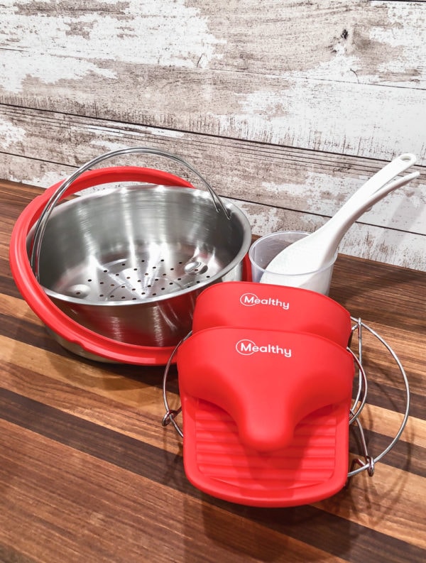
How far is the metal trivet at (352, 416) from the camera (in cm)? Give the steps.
Edges: (168, 358), (409, 416)
Physical size ≈ 24.5 cm
Size in pixels = √((409 − 168)² + (416 − 358)²) = 248 px
Focal length ≈ 490 px
Distance = focal length × physical size / size in pixels = 490 × 24.5 / 248 = 48.4 cm
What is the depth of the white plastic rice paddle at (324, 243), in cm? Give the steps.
Edges: (260, 282), (415, 156)
Physical size ≈ 23.8 cm
Size in pixels = √((415 − 260)² + (282 − 156)²) = 200 px
Distance = focal length × physical size / size in pixels = 490 × 23.8 / 200 = 58.3 cm
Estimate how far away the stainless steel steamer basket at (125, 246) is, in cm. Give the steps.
Edges: (46, 202), (189, 332)
Physical size ≈ 26.9 cm
Size in pixels = √((189 − 46)² + (332 − 202)²) = 193 px
Distance = focal length × physical size / size in pixels = 490 × 26.9 / 193 = 68.3 cm
